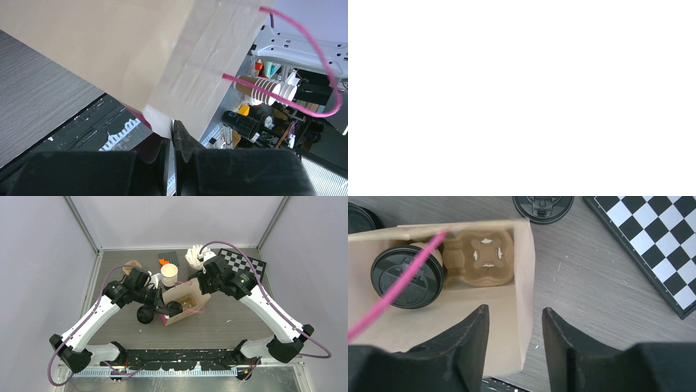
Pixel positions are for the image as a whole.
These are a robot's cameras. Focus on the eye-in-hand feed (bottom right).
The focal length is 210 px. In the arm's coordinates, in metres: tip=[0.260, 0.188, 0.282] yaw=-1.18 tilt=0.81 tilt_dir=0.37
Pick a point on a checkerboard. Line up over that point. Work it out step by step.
Checkerboard: at (669, 228)
Going straight down, the gripper lands at: (514, 285)
Offset right in the picture: about 0.298 m
Offset up in the picture: about 0.109 m
Picture right, in the arm's axes = (cos(yaw), sin(yaw)) = (cos(-1.18), sin(-1.18)) = (0.381, -0.925)
Picture up, in the arm's axes = (-sin(yaw), cos(yaw)) = (0.925, 0.381)
Move = offset right * picture right + offset up * picture up = 0.298 * (0.381, -0.925) + 0.109 * (0.925, 0.381) = (0.214, -0.234) m
Goal = tip + move = (0.260, 0.188) + (0.214, -0.234) = (0.474, -0.046) m
Distance to move = sqrt(0.214^2 + (-0.234)^2) = 0.317 m
Lined up already (within 0.02 m)? 0.317 >= 0.02, so no
